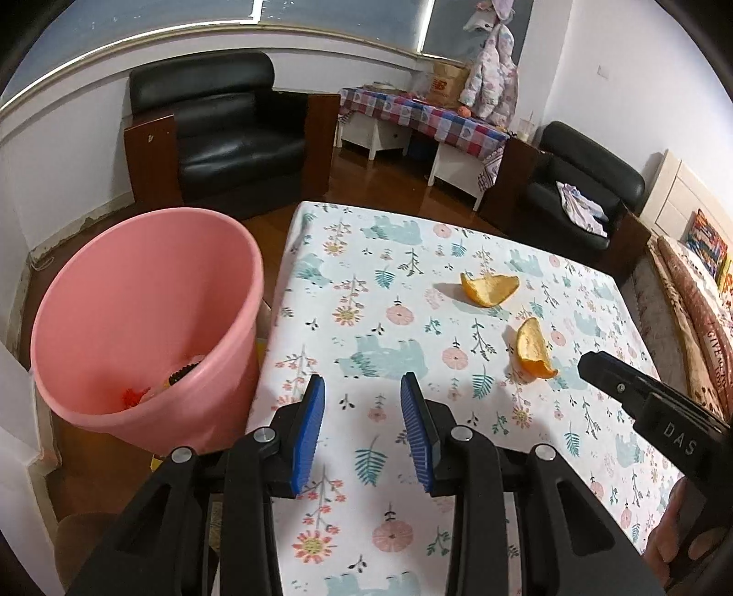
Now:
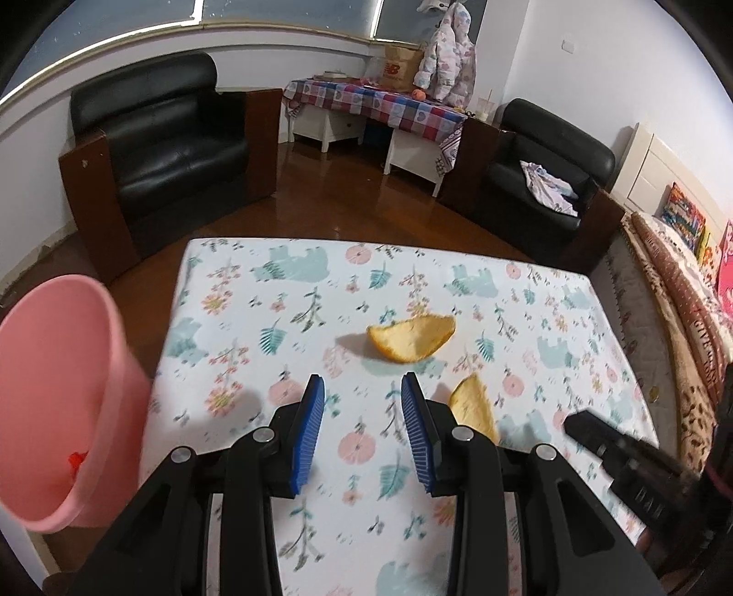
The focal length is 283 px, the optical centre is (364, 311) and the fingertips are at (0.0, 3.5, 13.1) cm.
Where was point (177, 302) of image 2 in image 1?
[295, 244]
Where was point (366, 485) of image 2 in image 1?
[463, 387]
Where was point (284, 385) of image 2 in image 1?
[397, 309]
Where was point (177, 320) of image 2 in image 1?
[304, 254]
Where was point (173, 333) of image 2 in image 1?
[300, 262]
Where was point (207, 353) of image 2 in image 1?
[331, 281]
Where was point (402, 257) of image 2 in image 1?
[474, 238]
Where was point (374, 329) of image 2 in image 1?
[464, 276]
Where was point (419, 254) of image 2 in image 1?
[486, 237]
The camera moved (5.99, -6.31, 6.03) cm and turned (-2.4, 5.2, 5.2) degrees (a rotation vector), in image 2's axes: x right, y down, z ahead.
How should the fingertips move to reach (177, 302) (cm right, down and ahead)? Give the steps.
Match in image 1: (295, 244)
Lens distortion: too large to triangulate
Depth by eye ≈ 19.6 cm
Right of the camera ≈ -15.4 cm
Down from the camera ≈ -0.7 cm
Offset = (right, down, depth) - fingertips = (-15.4, -0.7, 19.6) - (0.0, 3.5, 13.1) = (-15.4, -4.2, 6.5) cm
Between the fingers? no
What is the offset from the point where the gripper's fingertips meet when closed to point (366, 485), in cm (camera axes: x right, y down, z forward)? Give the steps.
Match in image 1: (463, 387)
Lens distortion: too large to triangulate
Depth by eye ≈ 14.8 cm
Right of the camera ≈ 0.1 cm
Down from the camera ≈ 10.6 cm
Offset = (right, down, depth) - fingertips = (0.1, 10.6, 14.8) - (0.0, 3.5, 13.1) = (0.1, 7.1, 1.7) cm
Between the fingers? no
